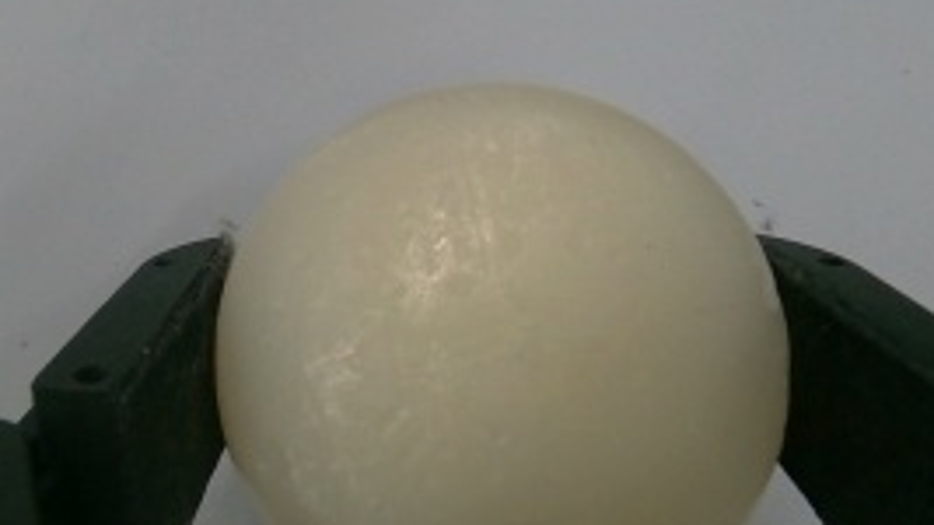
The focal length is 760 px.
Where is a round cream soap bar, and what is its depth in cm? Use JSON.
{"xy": [501, 355], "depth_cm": 7.3}
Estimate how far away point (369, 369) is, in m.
0.074
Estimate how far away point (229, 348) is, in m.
0.082
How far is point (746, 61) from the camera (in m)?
0.153
